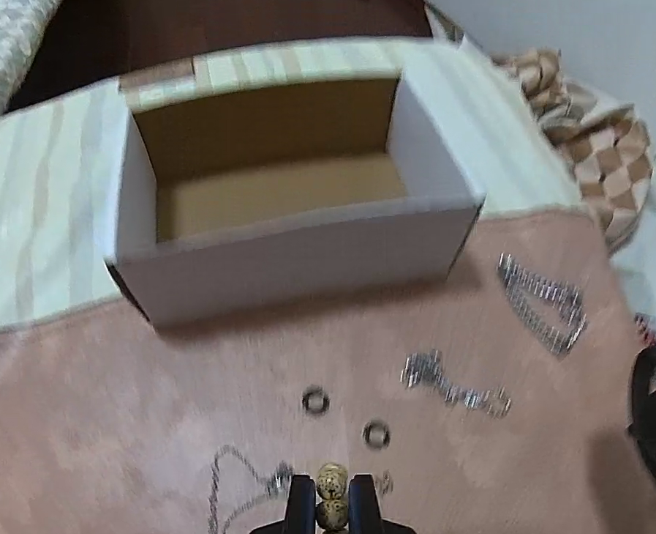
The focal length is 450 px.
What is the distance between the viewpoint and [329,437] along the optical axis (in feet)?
0.70

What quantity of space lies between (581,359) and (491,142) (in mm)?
193

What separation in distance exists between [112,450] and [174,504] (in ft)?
0.15

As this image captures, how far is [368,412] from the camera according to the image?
0.731ft

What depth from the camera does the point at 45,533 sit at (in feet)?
0.57

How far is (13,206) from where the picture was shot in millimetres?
299

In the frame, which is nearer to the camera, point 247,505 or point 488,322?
point 247,505

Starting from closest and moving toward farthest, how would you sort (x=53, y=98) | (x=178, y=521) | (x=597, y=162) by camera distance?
(x=178, y=521) → (x=597, y=162) → (x=53, y=98)

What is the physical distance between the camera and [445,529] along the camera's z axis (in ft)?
0.62

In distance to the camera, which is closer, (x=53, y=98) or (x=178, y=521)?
(x=178, y=521)

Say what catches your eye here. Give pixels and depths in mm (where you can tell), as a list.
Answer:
- thin silver bracelet [450, 392]
- wooden bead bracelet [332, 495]
- open white cardboard box [288, 268]: 226 mm
- fine necklace [230, 502]
- low table [32, 385]: 220 mm

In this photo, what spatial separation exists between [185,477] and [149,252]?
0.11 meters

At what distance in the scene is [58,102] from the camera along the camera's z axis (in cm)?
37.9

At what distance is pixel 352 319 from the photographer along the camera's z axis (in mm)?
253

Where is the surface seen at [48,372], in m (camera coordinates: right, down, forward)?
(-0.168, 0.054, 0.226)

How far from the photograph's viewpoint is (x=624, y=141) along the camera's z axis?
2.164 ft

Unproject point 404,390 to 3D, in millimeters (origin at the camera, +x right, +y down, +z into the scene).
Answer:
(41, 65, 231)

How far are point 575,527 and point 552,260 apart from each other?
177 mm
